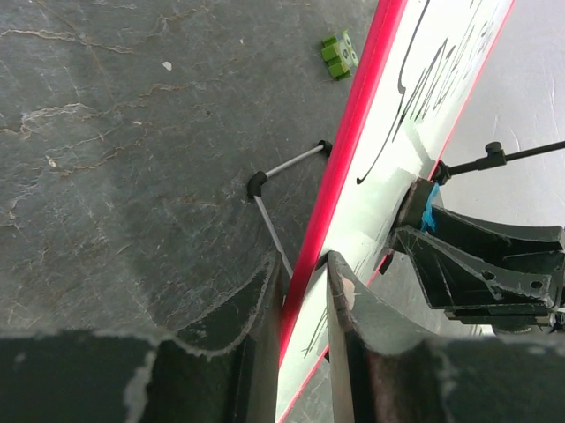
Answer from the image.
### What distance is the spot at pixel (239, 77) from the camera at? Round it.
33 cm

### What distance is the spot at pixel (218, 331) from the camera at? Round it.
8 cm

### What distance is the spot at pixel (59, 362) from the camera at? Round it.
3 cm

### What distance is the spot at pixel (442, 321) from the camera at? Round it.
66 cm

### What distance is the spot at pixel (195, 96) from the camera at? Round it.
29 cm

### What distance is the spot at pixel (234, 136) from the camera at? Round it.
31 cm

